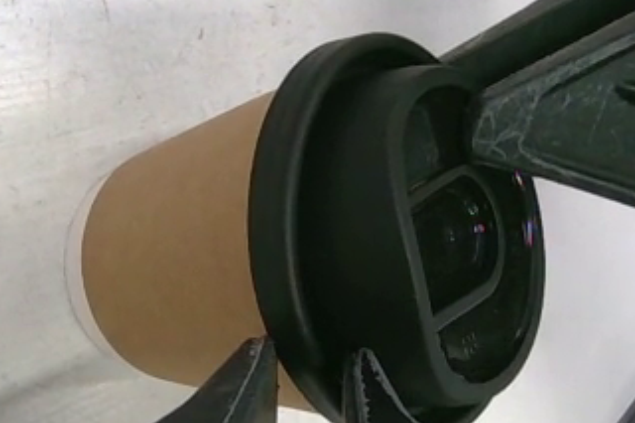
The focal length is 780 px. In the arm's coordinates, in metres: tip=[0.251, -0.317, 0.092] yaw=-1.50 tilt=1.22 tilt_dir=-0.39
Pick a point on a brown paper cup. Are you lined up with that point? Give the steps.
Brown paper cup: pixel (165, 265)
Spot straight below the gripper: (305, 362)
Gap right in the picture: about -0.002 m
Gap up in the picture: about 0.021 m
Picture right, in the arm's axes = (cos(yaw), sin(yaw)) = (cos(-1.50), sin(-1.50)) = (0.071, -0.997)
Picture up, in the arm's axes = (-sin(yaw), cos(yaw)) = (0.997, 0.071)
Move = gap right * picture right + gap up * picture up = -0.002 * (0.071, -0.997) + 0.021 * (0.997, 0.071) = (0.021, 0.003) m
Target = tip + move = (0.251, -0.317) + (0.021, 0.003) = (0.272, -0.314) m
Distance to move = sqrt(0.021^2 + 0.003^2) = 0.021 m
Lined up (within 0.02 m)? 0.021 >= 0.02, so no
